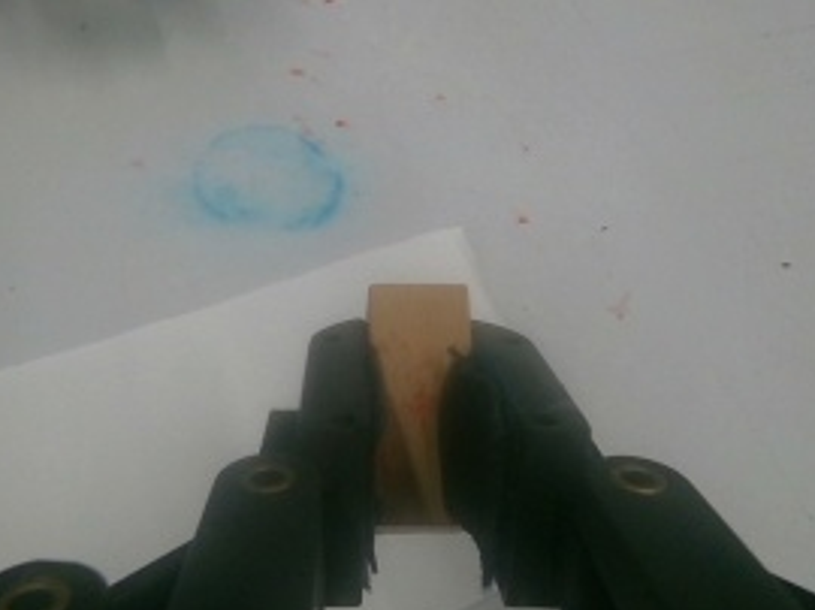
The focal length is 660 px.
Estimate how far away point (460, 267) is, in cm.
20.7
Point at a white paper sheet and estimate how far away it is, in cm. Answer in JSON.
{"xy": [101, 430], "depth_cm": 16.9}
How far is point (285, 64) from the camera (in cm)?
24.1
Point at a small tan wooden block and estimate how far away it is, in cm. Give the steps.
Position in the image: (418, 312)
Opposite edges: (419, 285), (419, 523)
Apparent span = 523 - 285 = 238 px
Real span ≈ 3.9 cm
Distance from the camera = focal length * real span / apparent span = 660 * 3.9 / 238 = 10.8 cm
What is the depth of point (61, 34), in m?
0.233
